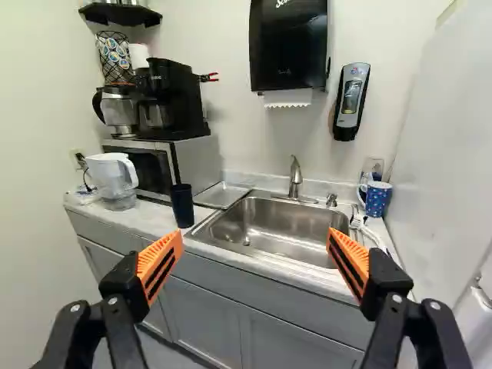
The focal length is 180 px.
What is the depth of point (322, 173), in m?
0.950
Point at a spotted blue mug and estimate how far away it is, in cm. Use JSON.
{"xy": [378, 196], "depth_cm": 74.1}
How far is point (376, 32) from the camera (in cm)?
67.8
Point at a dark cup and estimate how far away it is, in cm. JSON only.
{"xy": [181, 197], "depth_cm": 71.0}
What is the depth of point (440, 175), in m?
0.418
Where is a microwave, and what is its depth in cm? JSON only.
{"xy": [164, 164], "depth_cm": 82.8}
